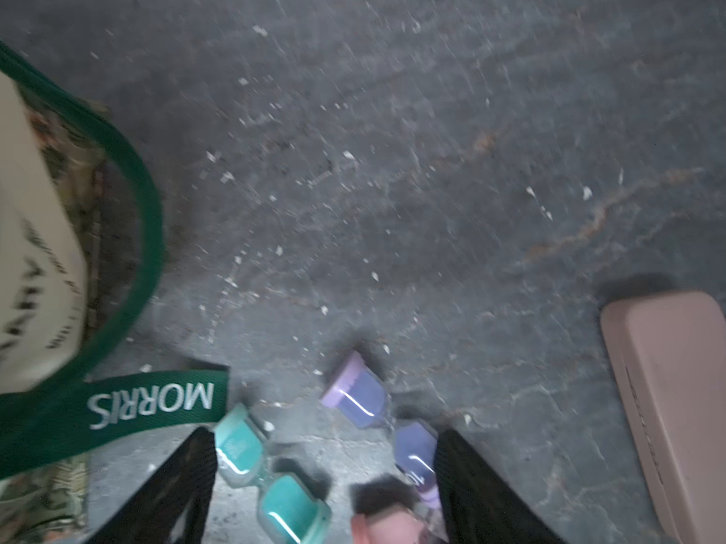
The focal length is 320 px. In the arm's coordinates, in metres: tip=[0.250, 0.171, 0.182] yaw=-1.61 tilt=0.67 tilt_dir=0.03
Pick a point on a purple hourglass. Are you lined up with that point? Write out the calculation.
Purple hourglass: at (359, 401)
Going straight down, the gripper lands at: (343, 379)
Offset right in the image ~ 0.011 m
Offset up in the image ~ -0.015 m
Image right, in the arm's axes = (cos(yaw), sin(yaw)) = (cos(-1.61), sin(-1.61)) = (-0.039, -0.999)
Image up, in the arm's axes = (-sin(yaw), cos(yaw)) = (0.999, -0.039)
Move = offset right * image right + offset up * image up = 0.011 * (-0.039, -0.999) + (-0.015) * (0.999, -0.039) = (-0.015, -0.010) m
Target = tip + move = (0.250, 0.171) + (-0.015, -0.010) = (0.235, 0.161) m
Length of the move = sqrt((-0.015)**2 + (-0.010)**2) = 0.018 m
Lined up (within 0.02 m)? 0.018 < 0.02, so yes
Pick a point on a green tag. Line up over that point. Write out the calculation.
Green tag: at (153, 401)
Going straight down, the gripper lands at: (343, 379)
Offset right in the image ~ -0.137 m
Offset up in the image ~ -0.017 m
Image right, in the arm's axes = (cos(yaw), sin(yaw)) = (cos(-1.61), sin(-1.61)) = (-0.039, -0.999)
Image up, in the arm's axes = (-sin(yaw), cos(yaw)) = (0.999, -0.039)
Move = offset right * image right + offset up * image up = -0.137 * (-0.039, -0.999) + (-0.017) * (0.999, -0.039) = (-0.012, 0.138) m
Target = tip + move = (0.250, 0.171) + (-0.012, 0.138) = (0.238, 0.309) m
Length of the move = sqrt((-0.012)**2 + 0.138**2) = 0.139 m
Lined up before moving (within 0.02 m)? 0.139 >= 0.02, so no
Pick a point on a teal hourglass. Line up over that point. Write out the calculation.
Teal hourglass: at (269, 483)
Going straight down, the gripper lands at: (343, 379)
Offset right in the image ~ -0.059 m
Offset up in the image ~ -0.077 m
Image right, in the arm's axes = (cos(yaw), sin(yaw)) = (cos(-1.61), sin(-1.61)) = (-0.039, -0.999)
Image up, in the arm's axes = (-sin(yaw), cos(yaw)) = (0.999, -0.039)
Move = offset right * image right + offset up * image up = -0.059 * (-0.039, -0.999) + (-0.077) * (0.999, -0.039) = (-0.075, 0.062) m
Target = tip + move = (0.250, 0.171) + (-0.075, 0.062) = (0.175, 0.233) m
Length of the move = sqrt((-0.075)**2 + 0.062**2) = 0.097 m
Lined up before moving (within 0.02 m)? 0.097 >= 0.02, so no
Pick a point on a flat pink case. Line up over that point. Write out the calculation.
Flat pink case: at (687, 408)
Going straight down, the gripper lands at: (343, 379)
Offset right in the image ~ 0.237 m
Offset up in the image ~ -0.015 m
Image right, in the arm's axes = (cos(yaw), sin(yaw)) = (cos(-1.61), sin(-1.61)) = (-0.039, -0.999)
Image up, in the arm's axes = (-sin(yaw), cos(yaw)) = (0.999, -0.039)
Move = offset right * image right + offset up * image up = 0.237 * (-0.039, -0.999) + (-0.015) * (0.999, -0.039) = (-0.024, -0.236) m
Target = tip + move = (0.250, 0.171) + (-0.024, -0.236) = (0.226, -0.065) m
Length of the move = sqrt((-0.024)**2 + (-0.236)**2) = 0.237 m
Lined up before moving (within 0.02 m)? 0.237 >= 0.02, so no
